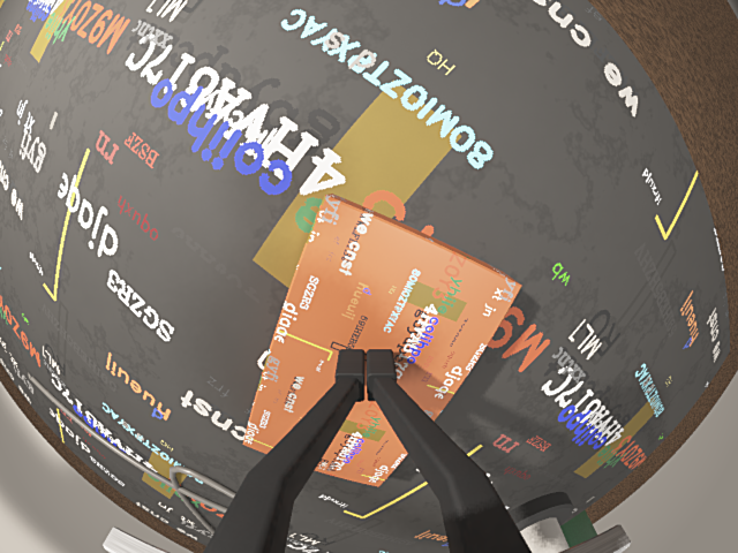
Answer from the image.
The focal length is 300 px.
* **the box at <375, 308> distance to camera:** 4.5 in.
* **pixel <654, 413> or pixel <211, 241> farther away:** Pixel <654, 413>.
* **deeper object, pixel <340, 551> vs pixel <510, 22>:** Pixel <340, 551>.
* **pixel <190, 68> vs pixel <586, 290> nearer:** Pixel <190, 68>.
* **pixel <582, 164> z-depth:** 4.5 in.
* **dist pixel <340, 551> to the box at <375, 308>:** 12.5 in.
